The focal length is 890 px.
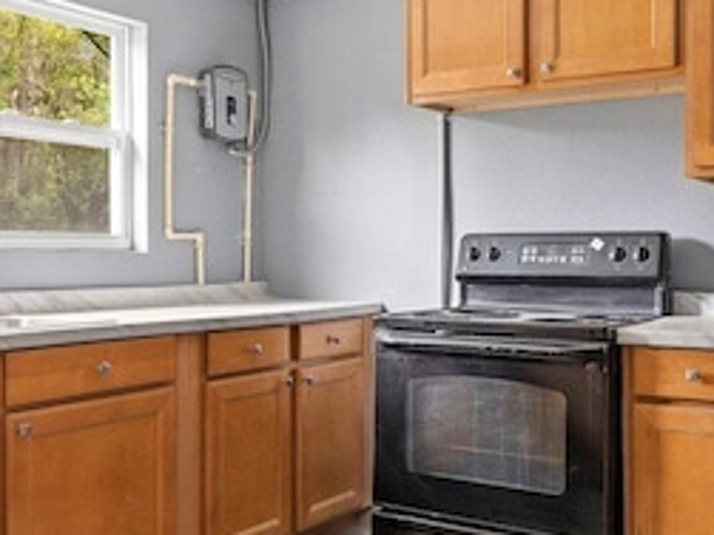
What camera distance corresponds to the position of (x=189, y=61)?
3772mm

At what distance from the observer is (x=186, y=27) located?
375 cm

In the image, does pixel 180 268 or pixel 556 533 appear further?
pixel 180 268

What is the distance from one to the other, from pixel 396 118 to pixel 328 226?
57cm

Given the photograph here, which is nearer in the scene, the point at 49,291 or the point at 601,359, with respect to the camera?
the point at 601,359

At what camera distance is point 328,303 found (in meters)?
3.71

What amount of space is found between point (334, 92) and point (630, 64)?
1.51 metres

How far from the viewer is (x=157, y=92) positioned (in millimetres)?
3628

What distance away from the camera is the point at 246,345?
9.73ft

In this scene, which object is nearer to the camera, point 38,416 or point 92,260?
point 38,416

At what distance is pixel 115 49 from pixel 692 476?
8.67 ft

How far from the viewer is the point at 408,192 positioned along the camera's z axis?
12.1ft

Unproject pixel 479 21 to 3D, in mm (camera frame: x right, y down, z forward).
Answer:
(425, -849, 3048)

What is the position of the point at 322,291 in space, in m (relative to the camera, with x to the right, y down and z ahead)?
(-0.14, 0.10, 3.96)

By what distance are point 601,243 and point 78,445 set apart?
1.80m

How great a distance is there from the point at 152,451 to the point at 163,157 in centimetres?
140

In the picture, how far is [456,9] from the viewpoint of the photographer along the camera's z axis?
3.10 metres

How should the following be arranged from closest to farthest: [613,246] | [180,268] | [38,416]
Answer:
[38,416] < [613,246] < [180,268]

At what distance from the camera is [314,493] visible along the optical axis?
3286mm

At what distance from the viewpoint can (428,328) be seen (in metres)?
2.76

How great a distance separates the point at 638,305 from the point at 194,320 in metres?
1.46

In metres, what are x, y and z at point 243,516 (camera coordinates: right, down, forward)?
(-0.37, 0.82, 2.98)

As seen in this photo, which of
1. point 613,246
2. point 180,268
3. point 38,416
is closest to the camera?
point 38,416
